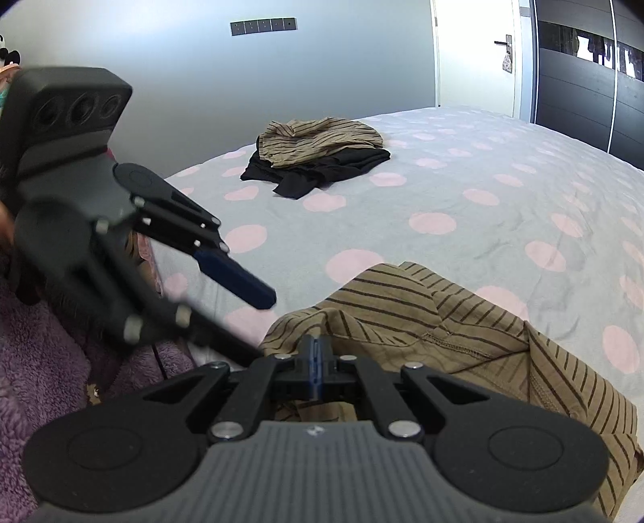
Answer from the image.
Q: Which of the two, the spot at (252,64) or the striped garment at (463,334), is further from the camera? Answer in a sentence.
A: Of the spot at (252,64) and the striped garment at (463,334), the more distant from the viewpoint is the spot at (252,64).
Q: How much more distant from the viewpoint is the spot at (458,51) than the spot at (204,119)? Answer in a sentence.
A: Compared with the spot at (204,119), the spot at (458,51) is farther from the lens by 43.8 cm.
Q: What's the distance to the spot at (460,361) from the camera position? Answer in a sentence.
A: From the viewpoint of this photo, the spot at (460,361) is 19.6 cm away.
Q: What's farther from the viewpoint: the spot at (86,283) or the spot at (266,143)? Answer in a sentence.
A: Comparing the spot at (86,283) with the spot at (266,143), the object at greater depth is the spot at (266,143).
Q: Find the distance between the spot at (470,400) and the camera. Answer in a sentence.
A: In camera coordinates, the spot at (470,400) has a depth of 6.6 cm.
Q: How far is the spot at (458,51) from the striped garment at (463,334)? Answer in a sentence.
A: The 3D distance between the spot at (458,51) and the striped garment at (463,334) comes to 276.7 cm.
